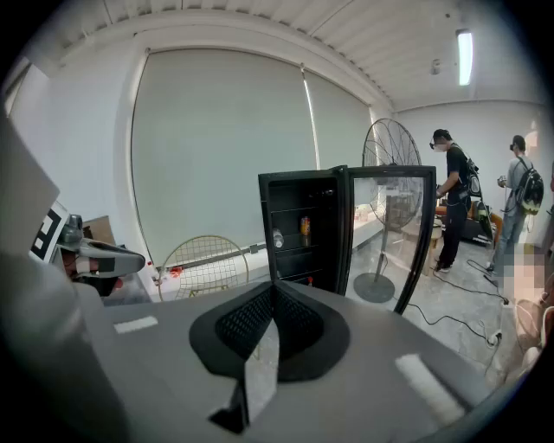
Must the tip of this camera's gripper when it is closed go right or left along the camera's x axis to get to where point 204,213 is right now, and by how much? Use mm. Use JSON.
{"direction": "left", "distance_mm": 569}

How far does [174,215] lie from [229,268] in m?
0.634

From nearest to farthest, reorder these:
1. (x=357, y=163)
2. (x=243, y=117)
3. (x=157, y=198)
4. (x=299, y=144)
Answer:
(x=157, y=198), (x=243, y=117), (x=299, y=144), (x=357, y=163)

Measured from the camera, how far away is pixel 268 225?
55.5cm

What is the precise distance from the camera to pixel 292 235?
90.3cm

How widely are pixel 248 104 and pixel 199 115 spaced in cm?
44.7

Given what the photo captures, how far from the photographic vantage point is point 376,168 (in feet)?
1.389

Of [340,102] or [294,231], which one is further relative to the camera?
[340,102]

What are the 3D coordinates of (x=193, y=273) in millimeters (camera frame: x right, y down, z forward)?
(-691, 488, 964)

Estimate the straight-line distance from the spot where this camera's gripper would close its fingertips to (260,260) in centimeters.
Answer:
108.8

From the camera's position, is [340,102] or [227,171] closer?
[227,171]

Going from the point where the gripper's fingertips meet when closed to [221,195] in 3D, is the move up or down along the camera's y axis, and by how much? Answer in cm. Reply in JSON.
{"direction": "up", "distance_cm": 22.7}

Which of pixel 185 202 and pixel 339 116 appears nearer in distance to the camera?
pixel 185 202

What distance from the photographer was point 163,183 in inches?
32.14

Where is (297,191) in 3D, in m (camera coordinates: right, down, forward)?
(0.151, -0.166, 0.849)

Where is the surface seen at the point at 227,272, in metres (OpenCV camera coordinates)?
(-0.388, 0.455, 0.995)

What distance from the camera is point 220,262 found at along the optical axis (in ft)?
3.652

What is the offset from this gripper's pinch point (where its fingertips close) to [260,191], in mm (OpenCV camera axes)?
(-49, -156, 424)

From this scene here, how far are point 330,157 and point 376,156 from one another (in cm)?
142.7

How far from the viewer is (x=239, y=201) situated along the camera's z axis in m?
1.119

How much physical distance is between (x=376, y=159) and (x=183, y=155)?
3033mm

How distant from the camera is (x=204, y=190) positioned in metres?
0.977

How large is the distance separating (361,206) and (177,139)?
1.308 metres

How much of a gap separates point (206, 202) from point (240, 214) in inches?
12.03

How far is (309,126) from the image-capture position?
128.7cm

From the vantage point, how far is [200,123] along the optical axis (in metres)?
0.848

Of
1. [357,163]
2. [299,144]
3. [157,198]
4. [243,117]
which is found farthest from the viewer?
[357,163]
